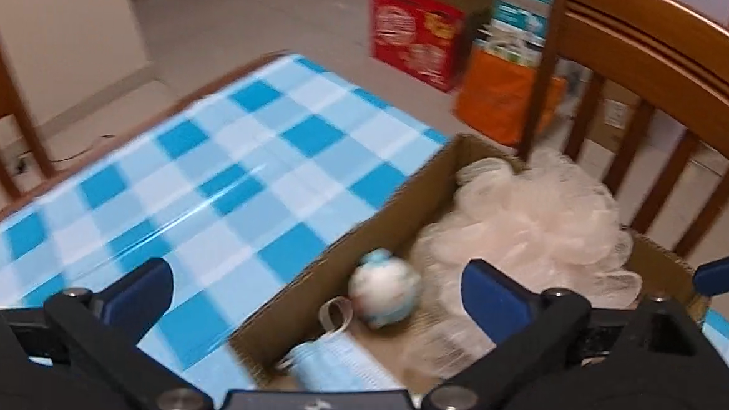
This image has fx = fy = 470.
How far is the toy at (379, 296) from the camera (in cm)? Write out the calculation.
Actual size ≈ 5.3 cm
Edges: (363, 321), (404, 260)
Apparent size = sqrt((404 - 363)^2 + (321 - 260)^2) = 73 px
Distance = focal length * actual size / apparent size = 470 * 5.3 / 73 = 34.1 cm
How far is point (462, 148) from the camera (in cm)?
38.9
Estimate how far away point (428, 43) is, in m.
1.750
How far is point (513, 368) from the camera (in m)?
0.066
